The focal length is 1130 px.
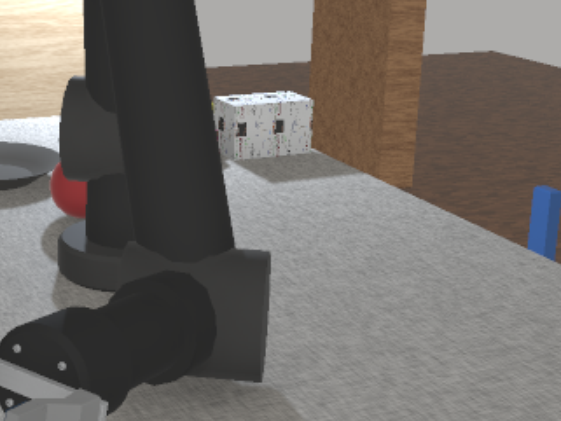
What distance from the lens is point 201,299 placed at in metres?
0.814

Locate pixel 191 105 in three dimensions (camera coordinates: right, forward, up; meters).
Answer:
(-0.069, 0.871, 0.081)

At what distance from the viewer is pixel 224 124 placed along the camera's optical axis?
152.3 cm

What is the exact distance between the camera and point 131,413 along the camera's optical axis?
0.826 meters

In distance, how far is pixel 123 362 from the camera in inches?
27.88

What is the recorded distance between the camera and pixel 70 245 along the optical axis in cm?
105.6

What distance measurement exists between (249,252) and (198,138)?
0.095 meters

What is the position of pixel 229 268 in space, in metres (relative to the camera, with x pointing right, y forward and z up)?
(-0.038, 0.837, -0.043)

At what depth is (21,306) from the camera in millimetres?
999

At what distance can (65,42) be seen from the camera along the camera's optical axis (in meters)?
2.021

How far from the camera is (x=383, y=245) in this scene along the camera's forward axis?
3.987 feet

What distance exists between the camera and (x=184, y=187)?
85.1 cm

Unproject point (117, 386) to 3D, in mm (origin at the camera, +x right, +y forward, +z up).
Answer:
(-101, 704, -110)
